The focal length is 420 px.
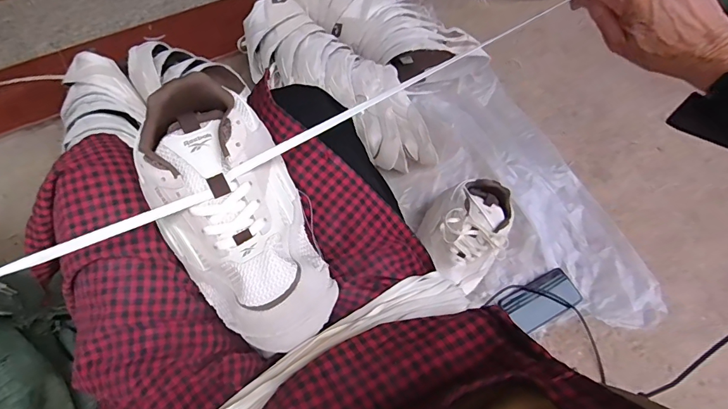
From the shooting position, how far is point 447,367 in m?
0.312

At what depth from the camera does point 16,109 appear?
32.55 inches

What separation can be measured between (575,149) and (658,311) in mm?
373

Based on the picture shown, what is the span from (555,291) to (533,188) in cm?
20.7

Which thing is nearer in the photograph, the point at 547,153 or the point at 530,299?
the point at 530,299

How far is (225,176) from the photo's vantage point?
348 millimetres

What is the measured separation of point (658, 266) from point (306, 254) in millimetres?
836

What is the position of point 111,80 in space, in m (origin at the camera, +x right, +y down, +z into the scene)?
(-0.480, -0.233, 0.747)

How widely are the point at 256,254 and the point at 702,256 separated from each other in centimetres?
100.9

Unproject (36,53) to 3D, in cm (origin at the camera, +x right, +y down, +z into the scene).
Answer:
(-78.7, -36.1, 93.0)

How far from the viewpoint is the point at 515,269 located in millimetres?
856

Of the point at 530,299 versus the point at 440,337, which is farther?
the point at 530,299

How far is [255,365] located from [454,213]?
0.510m

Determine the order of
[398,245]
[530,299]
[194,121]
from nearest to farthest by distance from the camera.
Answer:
1. [194,121]
2. [398,245]
3. [530,299]

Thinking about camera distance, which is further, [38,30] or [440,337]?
[38,30]

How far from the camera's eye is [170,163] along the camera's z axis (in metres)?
0.343

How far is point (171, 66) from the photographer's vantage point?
791 millimetres

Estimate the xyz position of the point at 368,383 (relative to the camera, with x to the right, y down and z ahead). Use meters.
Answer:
(0.002, 0.131, 0.303)

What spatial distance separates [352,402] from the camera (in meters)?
0.293

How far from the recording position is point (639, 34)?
1.290 feet

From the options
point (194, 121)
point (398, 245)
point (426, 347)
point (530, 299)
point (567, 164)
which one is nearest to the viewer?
point (426, 347)

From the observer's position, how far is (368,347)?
13.00 inches

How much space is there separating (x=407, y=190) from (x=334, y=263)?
1.448 ft
